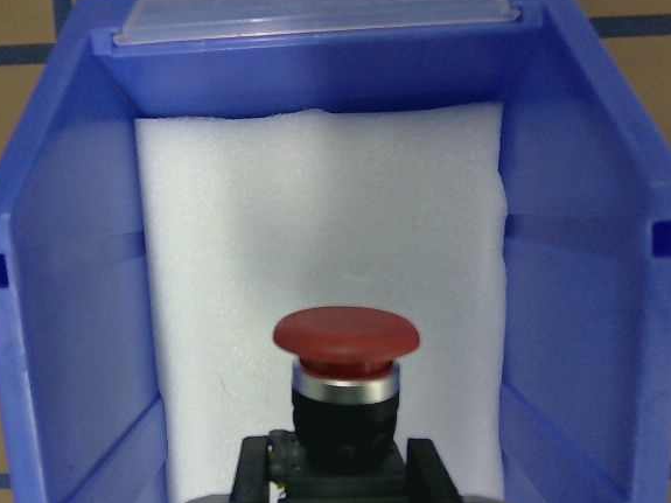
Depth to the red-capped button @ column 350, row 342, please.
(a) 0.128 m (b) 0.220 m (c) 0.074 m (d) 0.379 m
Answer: a
